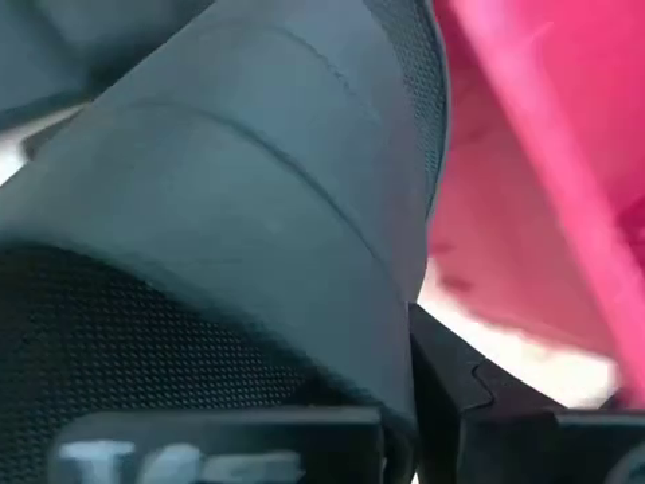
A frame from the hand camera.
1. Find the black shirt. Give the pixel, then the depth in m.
I can't tell, because I don't see any black shirt.
2. Find the held slide and give the pixel.
(175, 242)
3. At which pixel can you see the bin, and how far away, in m?
(591, 202), 0.149 m
